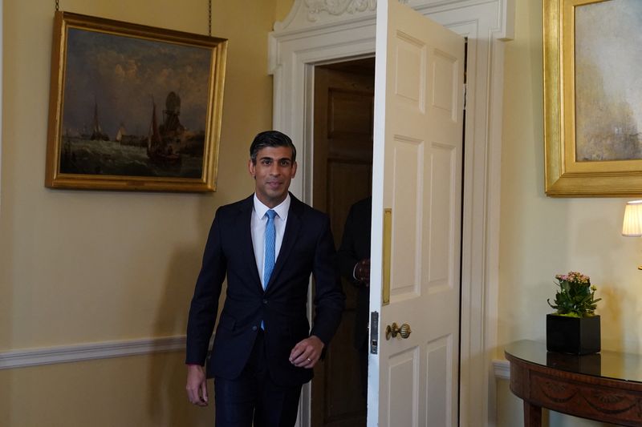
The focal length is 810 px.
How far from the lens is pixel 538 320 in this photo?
3920mm

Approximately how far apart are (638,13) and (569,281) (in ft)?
4.10

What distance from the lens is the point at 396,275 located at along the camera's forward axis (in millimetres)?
3488

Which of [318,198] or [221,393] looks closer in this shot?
[221,393]

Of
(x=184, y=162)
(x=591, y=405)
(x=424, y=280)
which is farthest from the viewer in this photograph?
(x=184, y=162)

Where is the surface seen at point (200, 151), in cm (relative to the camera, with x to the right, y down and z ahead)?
(-69, -35, 459)

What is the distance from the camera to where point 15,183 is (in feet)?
13.1

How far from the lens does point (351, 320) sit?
5.39 m

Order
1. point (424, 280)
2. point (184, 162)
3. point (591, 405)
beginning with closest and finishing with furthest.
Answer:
1. point (591, 405)
2. point (424, 280)
3. point (184, 162)

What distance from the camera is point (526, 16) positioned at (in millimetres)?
4012

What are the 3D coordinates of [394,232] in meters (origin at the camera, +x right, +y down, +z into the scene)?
(0.31, 0.08, 3.46)

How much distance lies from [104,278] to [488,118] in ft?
7.10

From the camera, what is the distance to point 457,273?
4.07 meters

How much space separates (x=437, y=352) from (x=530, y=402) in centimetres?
60

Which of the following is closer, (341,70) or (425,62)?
(425,62)

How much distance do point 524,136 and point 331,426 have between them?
2.30m

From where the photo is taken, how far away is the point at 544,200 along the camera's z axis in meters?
3.92

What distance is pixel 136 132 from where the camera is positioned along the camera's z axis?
170 inches

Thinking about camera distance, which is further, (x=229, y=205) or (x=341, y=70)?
(x=341, y=70)

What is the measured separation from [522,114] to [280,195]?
1298 mm

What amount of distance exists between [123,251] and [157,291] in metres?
0.31

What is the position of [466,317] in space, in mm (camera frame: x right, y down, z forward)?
(734, 526, 4070)

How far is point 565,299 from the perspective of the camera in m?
3.54
